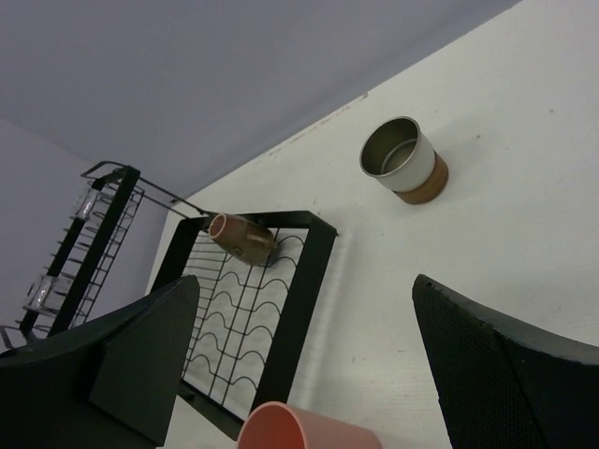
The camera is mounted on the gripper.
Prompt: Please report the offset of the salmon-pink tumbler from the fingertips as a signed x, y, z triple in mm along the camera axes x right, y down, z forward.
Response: [-28, 163, 189]

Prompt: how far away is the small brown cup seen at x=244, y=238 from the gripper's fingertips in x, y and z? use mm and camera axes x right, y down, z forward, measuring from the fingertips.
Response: [-91, -5, 397]

